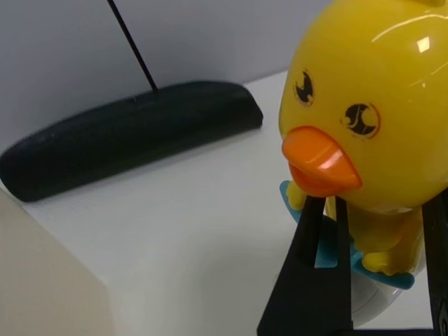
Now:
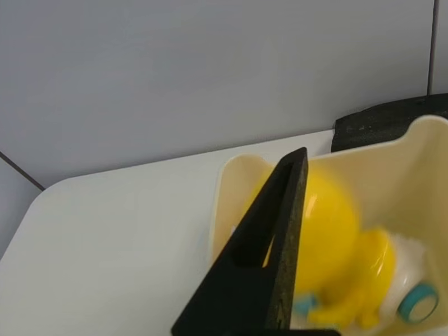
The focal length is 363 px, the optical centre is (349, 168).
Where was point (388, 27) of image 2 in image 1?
[53, 15]
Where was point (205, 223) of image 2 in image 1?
out of view
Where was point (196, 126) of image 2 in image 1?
out of view
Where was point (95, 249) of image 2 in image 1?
out of view
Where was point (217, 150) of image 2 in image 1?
out of view
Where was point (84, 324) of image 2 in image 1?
out of view
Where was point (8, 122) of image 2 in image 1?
out of view
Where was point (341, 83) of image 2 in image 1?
[24, 91]
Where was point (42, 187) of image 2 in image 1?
out of view
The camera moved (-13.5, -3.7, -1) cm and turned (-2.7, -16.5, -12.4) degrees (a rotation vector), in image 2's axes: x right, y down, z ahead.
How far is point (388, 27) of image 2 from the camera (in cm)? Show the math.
In image 1: (53, 15)
Lens distortion: small
Without the rotation = (53, 15) rotated by (2.7, 16.5, 12.4) degrees = (226, -23)
Parallax in x = 226 - 388 = -162 px
Pixels from centre = 226 - 349 = -123 px
Depth = (focal length * move right - pixels from centre * move ahead) / parallax = (363 * (-13.5) - (-123) * (-1)) / (-162) = (-4900.5 - 123) / (-162) = -5023.5 / (-162) = 31.0 cm
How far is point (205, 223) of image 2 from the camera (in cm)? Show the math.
In image 1: out of view, so can't triangulate
Depth by eye ≈ 31.4 cm
